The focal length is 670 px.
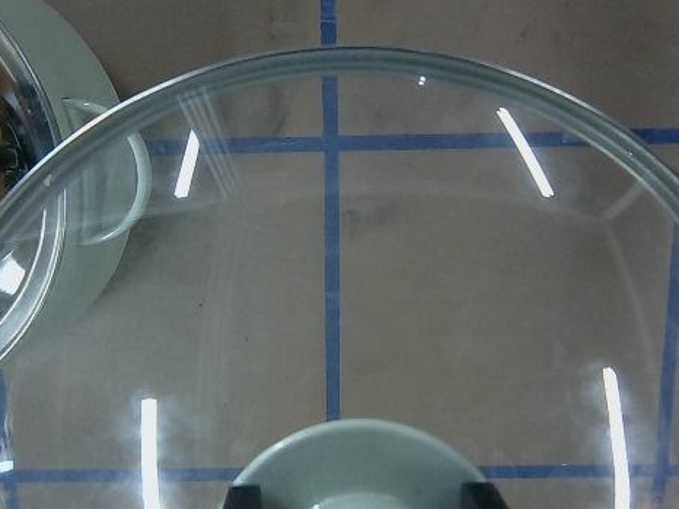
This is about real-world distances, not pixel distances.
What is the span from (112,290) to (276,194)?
127 millimetres

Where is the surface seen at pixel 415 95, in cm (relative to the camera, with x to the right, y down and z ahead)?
(4.9, -10.2, 43.8)

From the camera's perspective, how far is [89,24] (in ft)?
1.418

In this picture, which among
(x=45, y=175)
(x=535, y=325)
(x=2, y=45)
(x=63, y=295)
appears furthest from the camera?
(x=535, y=325)

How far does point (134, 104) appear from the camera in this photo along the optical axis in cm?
18.0

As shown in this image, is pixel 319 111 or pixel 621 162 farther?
pixel 319 111

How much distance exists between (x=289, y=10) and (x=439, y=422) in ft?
0.979

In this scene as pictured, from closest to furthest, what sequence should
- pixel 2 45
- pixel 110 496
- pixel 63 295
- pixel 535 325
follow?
pixel 2 45, pixel 63 295, pixel 110 496, pixel 535 325

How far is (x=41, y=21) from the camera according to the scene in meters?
0.361

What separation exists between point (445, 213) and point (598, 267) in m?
0.111

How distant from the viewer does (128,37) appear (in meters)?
0.434

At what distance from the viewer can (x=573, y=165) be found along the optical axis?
44.8cm

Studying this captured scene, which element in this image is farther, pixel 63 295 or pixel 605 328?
pixel 605 328

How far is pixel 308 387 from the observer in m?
0.477

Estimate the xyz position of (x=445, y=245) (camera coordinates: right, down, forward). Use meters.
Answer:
(0.072, -0.006, 0.460)

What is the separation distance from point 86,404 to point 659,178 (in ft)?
1.262

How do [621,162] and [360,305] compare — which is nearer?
[621,162]

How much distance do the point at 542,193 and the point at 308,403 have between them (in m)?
0.217

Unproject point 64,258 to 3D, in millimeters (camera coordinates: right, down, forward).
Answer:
(-138, 2, 333)

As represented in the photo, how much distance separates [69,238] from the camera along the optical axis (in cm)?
32.1

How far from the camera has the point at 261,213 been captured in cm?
44.9

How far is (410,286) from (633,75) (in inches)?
7.79

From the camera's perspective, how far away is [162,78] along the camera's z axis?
438mm
